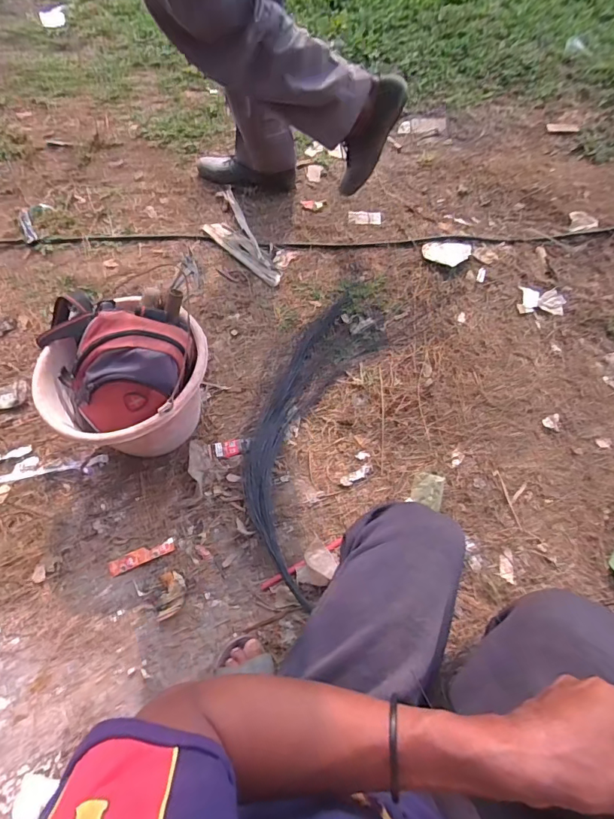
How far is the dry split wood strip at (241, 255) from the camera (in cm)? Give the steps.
Endpoints: (205, 224), (278, 284)
True size ~ 23.9 cm
Size in the image = sqrt((278 - 205)**2 + (284 - 224)**2) = 94 px
Focal length ~ 440 px
Distance = focal length * true size / size in the image = 440 * 23.9 / 94 = 111.9 cm
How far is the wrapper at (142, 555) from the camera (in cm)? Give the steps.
Endpoints: (109, 570), (174, 542)
True size ~ 12.6 cm
Size in the image = sqrt((174 - 109)**2 + (570 - 542)**2) = 71 px
Distance = focal length * true size / size in the image = 440 * 12.6 / 71 = 78.1 cm
